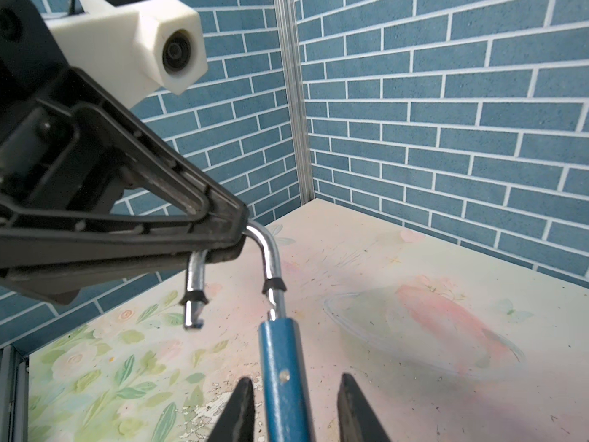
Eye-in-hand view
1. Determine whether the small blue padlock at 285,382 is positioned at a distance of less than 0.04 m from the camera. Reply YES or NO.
NO
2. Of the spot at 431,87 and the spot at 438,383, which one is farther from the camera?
the spot at 431,87
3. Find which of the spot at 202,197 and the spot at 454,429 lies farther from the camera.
the spot at 454,429
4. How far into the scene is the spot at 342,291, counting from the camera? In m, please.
0.507 m
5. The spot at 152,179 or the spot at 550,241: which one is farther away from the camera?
the spot at 550,241
